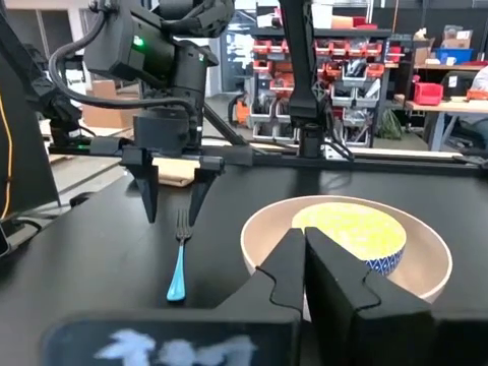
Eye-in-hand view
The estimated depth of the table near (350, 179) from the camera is 2.1 feet.
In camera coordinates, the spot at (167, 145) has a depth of 1.2 feet.
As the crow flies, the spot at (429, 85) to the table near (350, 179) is 5.5 feet.
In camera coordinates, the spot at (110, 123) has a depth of 12.2 feet.
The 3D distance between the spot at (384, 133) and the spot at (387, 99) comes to 3.0 feet.
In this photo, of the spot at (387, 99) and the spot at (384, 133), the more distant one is the spot at (384, 133).
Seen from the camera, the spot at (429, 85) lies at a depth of 6.3 feet.
